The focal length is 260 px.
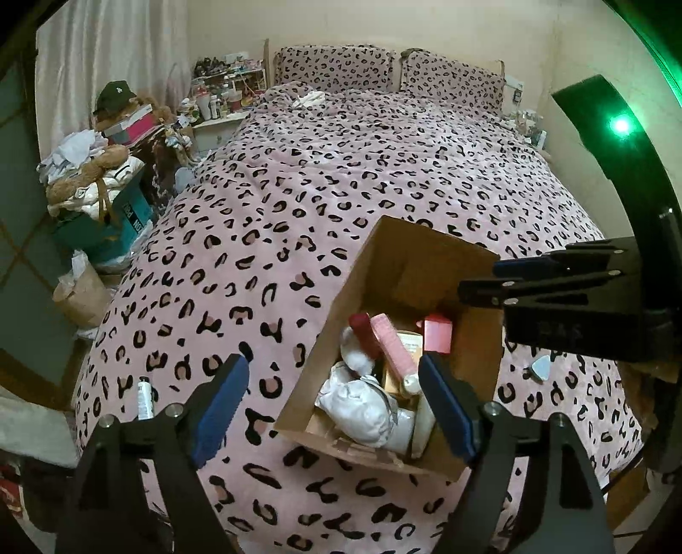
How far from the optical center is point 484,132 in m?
0.95

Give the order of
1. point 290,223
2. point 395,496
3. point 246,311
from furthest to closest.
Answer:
point 290,223 > point 246,311 > point 395,496

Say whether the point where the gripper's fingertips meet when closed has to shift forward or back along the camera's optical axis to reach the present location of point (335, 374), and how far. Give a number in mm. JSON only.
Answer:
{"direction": "forward", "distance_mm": 186}

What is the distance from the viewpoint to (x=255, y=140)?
800 mm

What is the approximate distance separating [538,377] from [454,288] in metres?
0.24

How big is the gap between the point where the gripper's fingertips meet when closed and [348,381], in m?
0.20

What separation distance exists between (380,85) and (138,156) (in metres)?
1.41

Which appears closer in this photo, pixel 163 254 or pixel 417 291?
pixel 417 291

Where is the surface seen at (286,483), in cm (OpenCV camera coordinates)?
(-6.2, 24.7, 25.8)

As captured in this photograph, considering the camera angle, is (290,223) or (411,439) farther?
(290,223)

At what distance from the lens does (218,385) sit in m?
0.09

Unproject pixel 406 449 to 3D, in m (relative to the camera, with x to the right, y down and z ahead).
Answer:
(0.084, 0.198, 0.265)

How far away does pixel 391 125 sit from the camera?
0.88 metres

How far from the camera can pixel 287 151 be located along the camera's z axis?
720 millimetres

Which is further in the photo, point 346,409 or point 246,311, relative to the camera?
point 246,311

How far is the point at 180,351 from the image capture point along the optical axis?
0.35m

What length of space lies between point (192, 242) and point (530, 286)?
553 mm

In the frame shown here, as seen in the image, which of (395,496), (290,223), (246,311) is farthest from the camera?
(290,223)

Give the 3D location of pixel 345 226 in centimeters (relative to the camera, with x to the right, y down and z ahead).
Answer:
(1.9, -11.5, 50.5)

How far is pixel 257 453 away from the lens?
11.03 inches

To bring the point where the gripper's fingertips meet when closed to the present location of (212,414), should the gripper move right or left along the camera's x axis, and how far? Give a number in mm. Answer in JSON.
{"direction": "left", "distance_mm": 43}

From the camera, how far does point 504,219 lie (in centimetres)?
53.6

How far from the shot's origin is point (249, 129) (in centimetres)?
88.6

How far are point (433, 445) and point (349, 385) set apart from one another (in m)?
0.12

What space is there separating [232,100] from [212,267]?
147.9 centimetres

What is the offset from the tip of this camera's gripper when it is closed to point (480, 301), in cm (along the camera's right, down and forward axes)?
(10.0, -2.3, 3.3)

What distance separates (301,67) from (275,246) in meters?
1.50
